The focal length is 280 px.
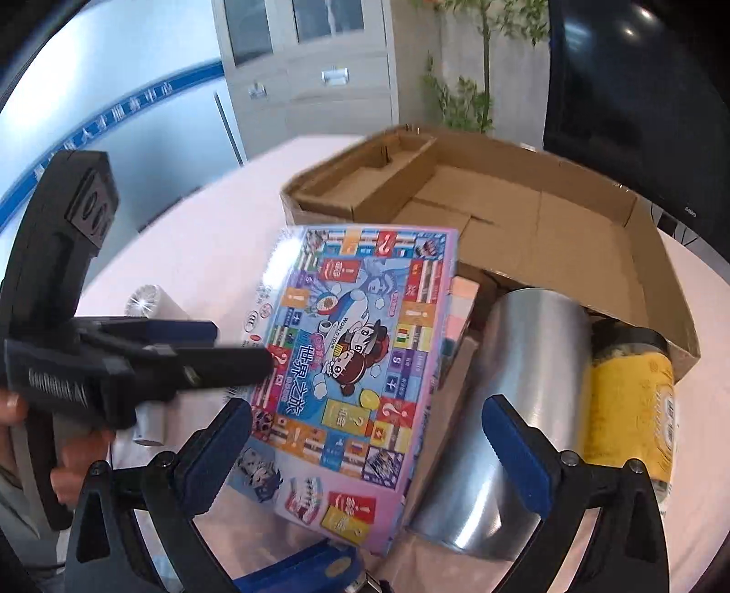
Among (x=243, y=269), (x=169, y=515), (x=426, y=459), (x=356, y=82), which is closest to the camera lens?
(x=169, y=515)

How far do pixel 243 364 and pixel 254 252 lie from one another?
0.232 metres

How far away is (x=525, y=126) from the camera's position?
735mm

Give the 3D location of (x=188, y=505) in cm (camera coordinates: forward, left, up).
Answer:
(4.9, 4.5, -4.9)

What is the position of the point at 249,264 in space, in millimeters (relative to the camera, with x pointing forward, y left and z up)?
(306, 135, 58)

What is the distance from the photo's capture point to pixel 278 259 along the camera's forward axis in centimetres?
16.4

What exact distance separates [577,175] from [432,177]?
0.259 m

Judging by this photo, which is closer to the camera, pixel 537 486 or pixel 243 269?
pixel 537 486

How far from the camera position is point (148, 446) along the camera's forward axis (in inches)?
6.74

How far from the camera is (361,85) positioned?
2.110ft

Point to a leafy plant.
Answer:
(461, 101)

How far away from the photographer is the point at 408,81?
617mm

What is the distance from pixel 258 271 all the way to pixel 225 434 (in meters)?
0.247

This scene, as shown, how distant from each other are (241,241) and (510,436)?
1.186ft

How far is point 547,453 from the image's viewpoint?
62 millimetres

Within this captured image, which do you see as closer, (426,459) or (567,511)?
(567,511)

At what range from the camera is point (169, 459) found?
0.057 m

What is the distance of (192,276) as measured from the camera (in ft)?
1.006
